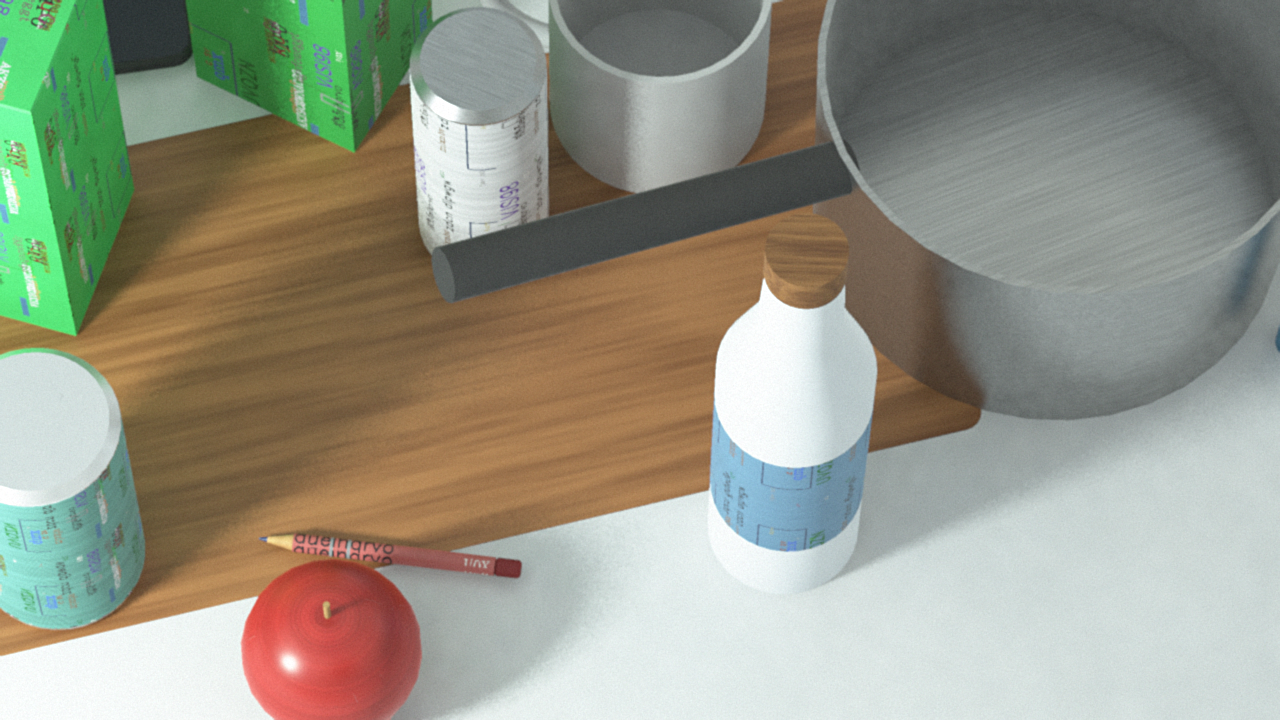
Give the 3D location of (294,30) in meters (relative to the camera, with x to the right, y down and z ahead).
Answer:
(-0.138, -0.132, 1.930)

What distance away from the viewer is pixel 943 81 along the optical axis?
6.598ft

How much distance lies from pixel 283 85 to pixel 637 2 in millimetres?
156

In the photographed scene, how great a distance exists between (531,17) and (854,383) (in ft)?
0.963

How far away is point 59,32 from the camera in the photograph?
1.811 m

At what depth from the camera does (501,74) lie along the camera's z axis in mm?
1860

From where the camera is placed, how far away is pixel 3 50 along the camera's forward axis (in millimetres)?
1808

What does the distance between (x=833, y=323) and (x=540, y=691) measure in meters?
0.231

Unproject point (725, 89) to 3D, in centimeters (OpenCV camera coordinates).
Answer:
(3.4, -10.8, 193.0)

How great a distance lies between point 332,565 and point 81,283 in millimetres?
178

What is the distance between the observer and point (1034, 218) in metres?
1.982

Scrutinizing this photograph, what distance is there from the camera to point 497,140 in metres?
1.867

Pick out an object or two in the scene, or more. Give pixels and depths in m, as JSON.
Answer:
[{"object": "pot", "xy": [1004, 188], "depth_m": 1.988}]

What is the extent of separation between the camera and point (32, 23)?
1813 millimetres

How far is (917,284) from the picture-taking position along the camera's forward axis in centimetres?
188.0

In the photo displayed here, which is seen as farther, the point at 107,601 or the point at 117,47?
the point at 117,47
